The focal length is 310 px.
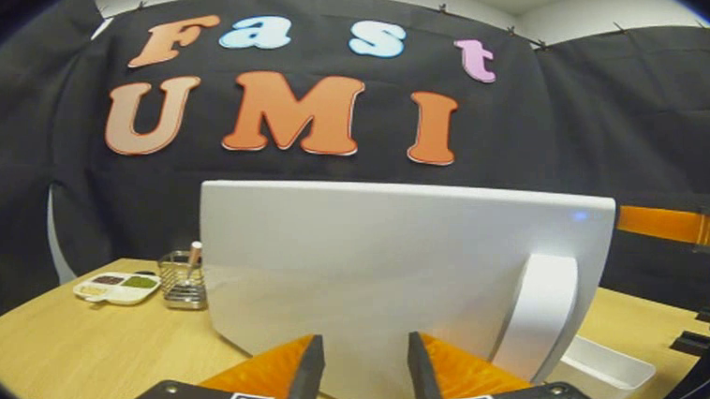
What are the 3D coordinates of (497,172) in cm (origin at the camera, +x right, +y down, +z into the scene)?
(41.2, -9.4, 79.5)

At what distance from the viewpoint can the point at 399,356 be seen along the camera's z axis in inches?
6.64

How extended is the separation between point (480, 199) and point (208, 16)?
1115 mm

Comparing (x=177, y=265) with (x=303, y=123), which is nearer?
(x=177, y=265)

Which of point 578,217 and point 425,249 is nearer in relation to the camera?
point 578,217

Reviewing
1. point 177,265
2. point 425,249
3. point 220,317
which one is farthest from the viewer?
point 177,265

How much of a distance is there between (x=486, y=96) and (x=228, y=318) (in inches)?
37.22

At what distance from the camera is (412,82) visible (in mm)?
848

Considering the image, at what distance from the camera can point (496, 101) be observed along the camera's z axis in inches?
32.84

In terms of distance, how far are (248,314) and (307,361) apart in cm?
17.9

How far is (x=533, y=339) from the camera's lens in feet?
0.347

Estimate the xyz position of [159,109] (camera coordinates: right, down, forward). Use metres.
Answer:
(-0.582, -0.320, 0.722)

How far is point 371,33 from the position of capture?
0.888m

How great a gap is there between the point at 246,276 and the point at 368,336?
0.135 m

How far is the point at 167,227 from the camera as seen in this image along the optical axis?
2.479 ft

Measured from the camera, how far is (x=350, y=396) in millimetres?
200

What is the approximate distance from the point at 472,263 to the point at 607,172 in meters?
1.026

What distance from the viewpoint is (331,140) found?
816mm

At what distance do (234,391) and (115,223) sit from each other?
94.3cm

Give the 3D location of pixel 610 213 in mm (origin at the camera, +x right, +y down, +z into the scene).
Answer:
(119, 4, 102)

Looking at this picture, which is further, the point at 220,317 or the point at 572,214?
the point at 220,317

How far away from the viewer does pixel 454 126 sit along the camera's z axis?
821mm

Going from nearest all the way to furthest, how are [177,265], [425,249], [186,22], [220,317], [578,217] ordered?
[578,217], [425,249], [220,317], [177,265], [186,22]
